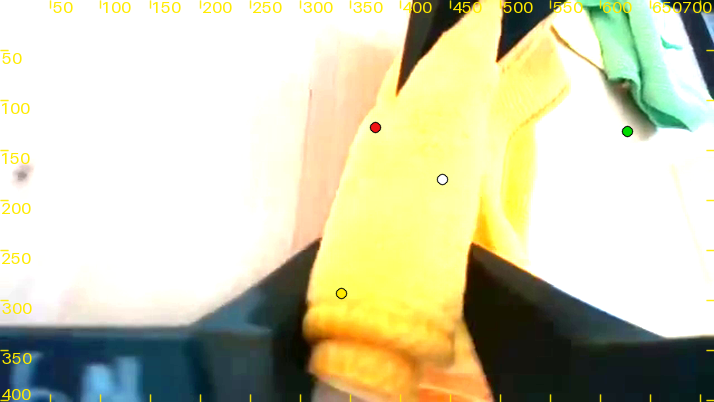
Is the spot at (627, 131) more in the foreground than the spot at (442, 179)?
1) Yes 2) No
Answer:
2)
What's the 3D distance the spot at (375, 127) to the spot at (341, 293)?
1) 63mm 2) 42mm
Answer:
2)
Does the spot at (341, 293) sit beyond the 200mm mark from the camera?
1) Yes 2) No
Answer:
2)
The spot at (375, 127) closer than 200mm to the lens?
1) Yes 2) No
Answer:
1)
